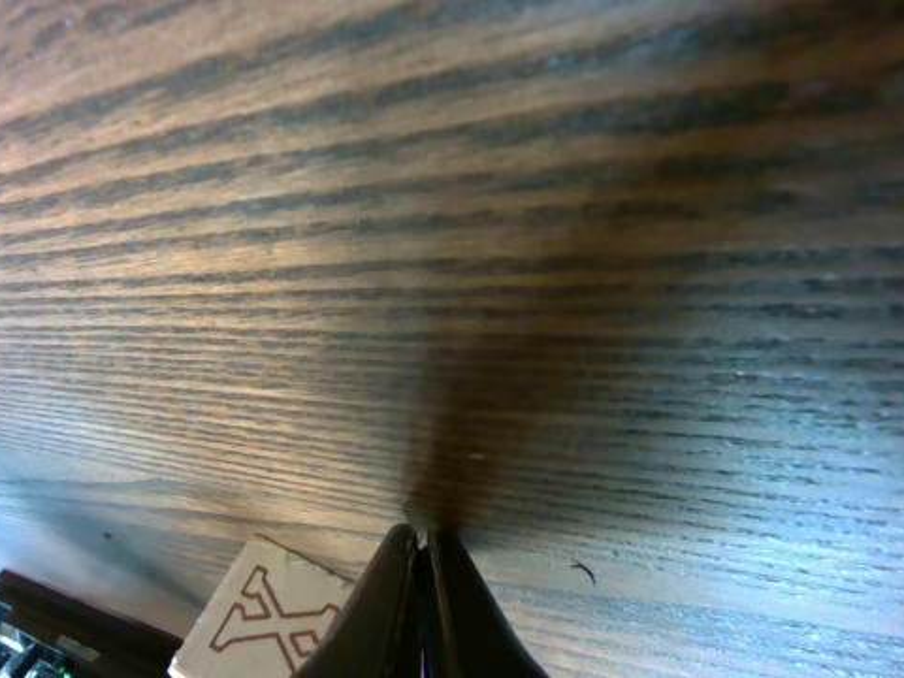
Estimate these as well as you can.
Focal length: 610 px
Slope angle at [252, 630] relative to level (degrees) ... 79 deg
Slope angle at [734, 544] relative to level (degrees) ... 0 deg
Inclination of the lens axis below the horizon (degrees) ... 39 deg
